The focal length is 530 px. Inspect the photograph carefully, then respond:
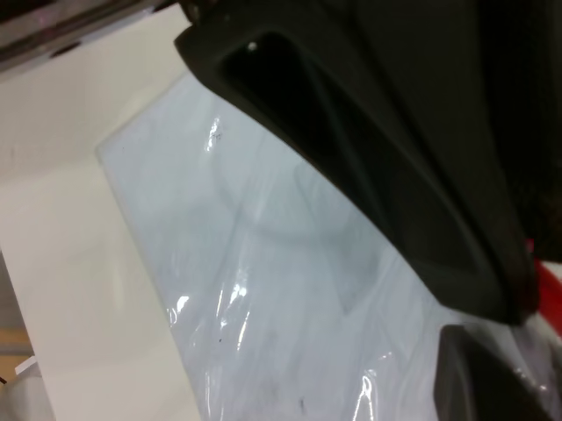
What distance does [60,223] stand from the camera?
0.378m

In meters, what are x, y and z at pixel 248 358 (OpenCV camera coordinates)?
(-0.015, 0.080, 0.296)

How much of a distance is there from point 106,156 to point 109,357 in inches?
5.38

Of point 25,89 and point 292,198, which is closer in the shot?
point 292,198

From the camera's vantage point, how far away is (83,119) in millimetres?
391

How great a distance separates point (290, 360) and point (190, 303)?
0.289 ft

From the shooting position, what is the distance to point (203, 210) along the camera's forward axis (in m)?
0.333

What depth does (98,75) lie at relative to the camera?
1.296 feet

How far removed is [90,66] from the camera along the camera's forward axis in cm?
40.0

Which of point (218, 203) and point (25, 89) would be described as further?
point (25, 89)

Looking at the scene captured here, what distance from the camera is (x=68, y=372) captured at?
34.5 centimetres

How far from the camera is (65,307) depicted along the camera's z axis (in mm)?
358

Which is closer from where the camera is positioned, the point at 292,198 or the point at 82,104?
the point at 292,198

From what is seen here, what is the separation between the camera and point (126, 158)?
14.46 inches

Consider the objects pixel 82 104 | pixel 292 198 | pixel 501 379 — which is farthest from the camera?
pixel 82 104

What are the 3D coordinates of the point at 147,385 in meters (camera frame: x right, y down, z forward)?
(-0.077, 0.102, 0.320)

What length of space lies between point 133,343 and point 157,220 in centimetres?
7.8

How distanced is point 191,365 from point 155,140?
0.490 feet

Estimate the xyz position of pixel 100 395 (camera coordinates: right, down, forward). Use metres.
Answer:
(-0.108, 0.111, 0.331)

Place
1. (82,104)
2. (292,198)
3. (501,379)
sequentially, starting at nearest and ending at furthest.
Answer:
1. (501,379)
2. (292,198)
3. (82,104)

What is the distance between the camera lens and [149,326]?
0.329 meters

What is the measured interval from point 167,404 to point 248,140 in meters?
0.164

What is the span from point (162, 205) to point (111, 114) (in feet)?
0.284
